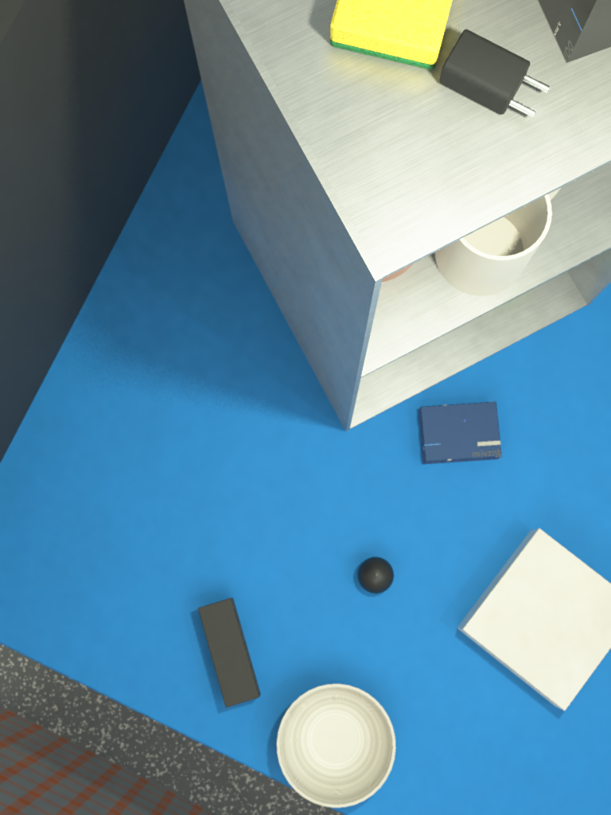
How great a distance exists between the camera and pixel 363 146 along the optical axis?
670mm

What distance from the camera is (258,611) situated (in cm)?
123.9

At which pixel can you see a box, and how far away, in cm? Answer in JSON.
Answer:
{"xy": [460, 432], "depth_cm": 124.5}

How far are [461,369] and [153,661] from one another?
0.508 meters

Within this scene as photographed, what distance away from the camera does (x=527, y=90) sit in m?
0.676

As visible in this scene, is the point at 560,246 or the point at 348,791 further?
the point at 348,791

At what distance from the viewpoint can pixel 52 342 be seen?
1261mm

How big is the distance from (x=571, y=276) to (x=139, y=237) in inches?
21.32

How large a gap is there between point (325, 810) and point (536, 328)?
3.316 ft

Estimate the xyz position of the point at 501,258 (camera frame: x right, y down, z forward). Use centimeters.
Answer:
(16.3, -12.4, 86.9)

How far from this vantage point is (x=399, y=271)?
0.966 meters

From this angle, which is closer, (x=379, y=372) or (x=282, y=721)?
(x=282, y=721)

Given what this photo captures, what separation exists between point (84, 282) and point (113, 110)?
0.234m

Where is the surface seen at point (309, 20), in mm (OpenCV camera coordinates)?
(2, -253, 686)

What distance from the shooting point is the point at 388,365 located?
128.4 centimetres

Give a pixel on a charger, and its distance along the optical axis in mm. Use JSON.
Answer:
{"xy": [488, 73], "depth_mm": 652}

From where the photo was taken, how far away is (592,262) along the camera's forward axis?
3.987 ft

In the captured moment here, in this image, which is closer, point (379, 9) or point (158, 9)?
point (379, 9)

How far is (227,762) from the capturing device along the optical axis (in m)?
1.860
